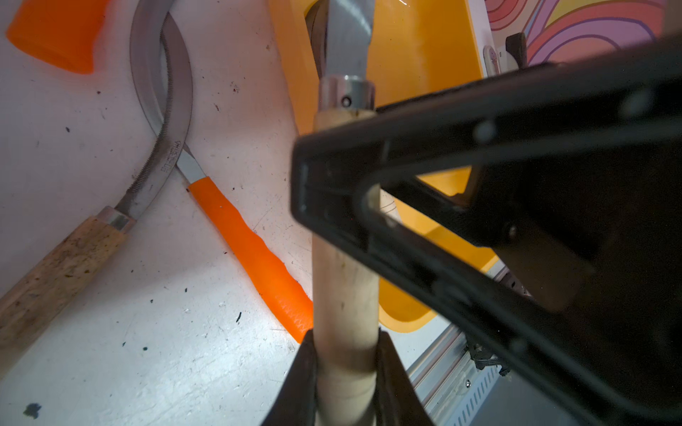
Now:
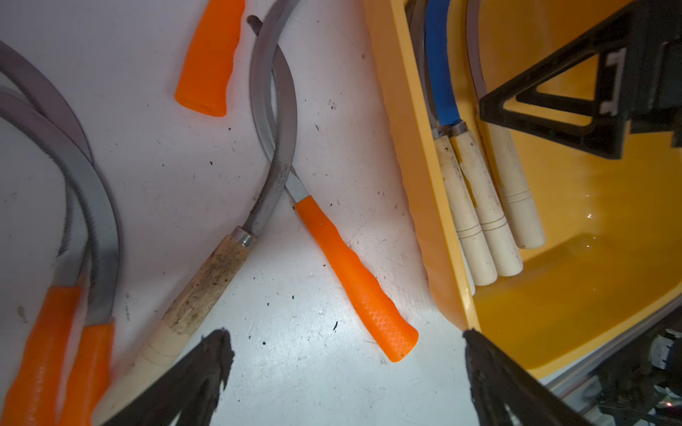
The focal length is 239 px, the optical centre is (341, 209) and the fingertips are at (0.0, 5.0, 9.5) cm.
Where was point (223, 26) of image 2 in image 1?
out of view
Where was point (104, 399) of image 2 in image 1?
out of view
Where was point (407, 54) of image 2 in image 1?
[301, 35]
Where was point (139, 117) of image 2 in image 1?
out of view
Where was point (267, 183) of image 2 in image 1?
[151, 159]
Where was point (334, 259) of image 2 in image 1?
[237, 246]
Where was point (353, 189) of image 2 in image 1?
[258, 174]
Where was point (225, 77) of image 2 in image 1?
[92, 30]
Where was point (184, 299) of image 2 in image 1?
[12, 298]
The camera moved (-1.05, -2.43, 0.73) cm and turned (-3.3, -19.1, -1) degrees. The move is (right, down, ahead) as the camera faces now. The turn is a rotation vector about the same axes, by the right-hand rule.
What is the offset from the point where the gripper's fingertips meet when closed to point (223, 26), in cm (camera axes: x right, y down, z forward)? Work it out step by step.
Match in image 1: out of view, so can't triangulate
Depth ≈ 17.3 cm
Right of the camera ≈ -8.6 cm
Down from the camera ≈ -12.5 cm
From the fingertips = (right, down, depth) - fingertips = (-8.6, -12.5, 17.3) - (0.0, 5.0, 9.5) = (-8.6, -17.5, 7.8) cm
If I closed now, would that point be between the fingertips? no
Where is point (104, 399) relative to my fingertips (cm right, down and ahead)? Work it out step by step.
Match in image 1: out of view, so can't triangulate
Depth ≈ 14.9 cm
Right of the camera ≈ -14.9 cm
Down from the camera ≈ 11.1 cm
From the fingertips = (right, down, depth) - fingertips = (-14.9, 11.1, 14.9) - (0.0, 5.0, 9.5) = (-14.9, 6.1, 5.4) cm
If I closed now, would that point be between the fingertips? no
